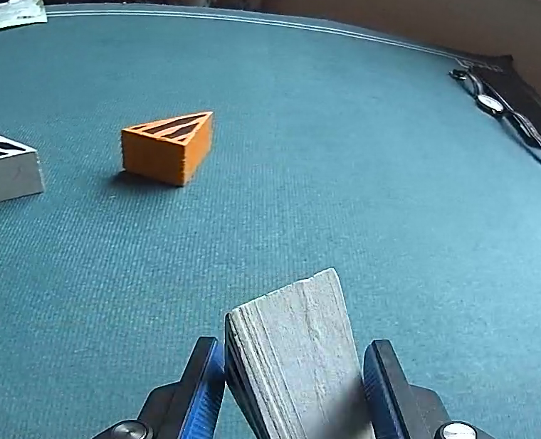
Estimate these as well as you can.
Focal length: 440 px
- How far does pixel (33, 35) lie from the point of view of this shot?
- 38.9 cm
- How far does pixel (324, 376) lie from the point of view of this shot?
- 10.2 cm
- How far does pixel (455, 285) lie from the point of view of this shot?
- 22.8 cm
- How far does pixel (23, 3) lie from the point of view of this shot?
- 44.4 cm
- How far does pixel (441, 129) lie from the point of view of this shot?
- 35.9 cm
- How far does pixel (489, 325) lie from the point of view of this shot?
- 20.9 cm
